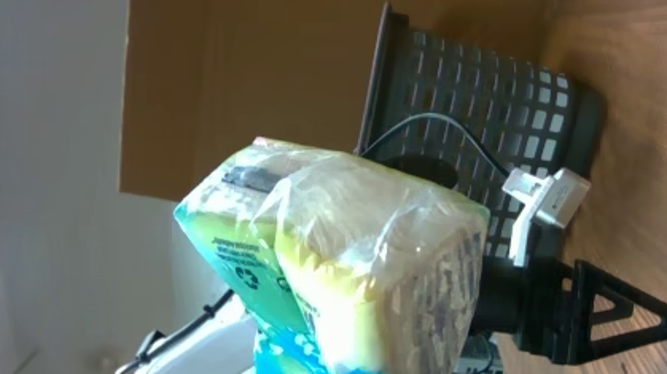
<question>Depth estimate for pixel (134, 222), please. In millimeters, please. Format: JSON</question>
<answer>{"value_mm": 2987}</answer>
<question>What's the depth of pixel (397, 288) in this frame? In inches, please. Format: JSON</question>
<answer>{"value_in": 2.6}</answer>
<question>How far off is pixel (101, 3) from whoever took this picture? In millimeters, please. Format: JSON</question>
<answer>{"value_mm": 2645}</answer>
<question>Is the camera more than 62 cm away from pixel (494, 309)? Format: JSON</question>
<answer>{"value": false}</answer>
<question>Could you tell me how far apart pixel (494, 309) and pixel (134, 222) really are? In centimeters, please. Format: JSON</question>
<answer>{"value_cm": 290.0}</answer>
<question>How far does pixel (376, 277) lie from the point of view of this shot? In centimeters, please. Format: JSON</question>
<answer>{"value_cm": 6.6}</answer>
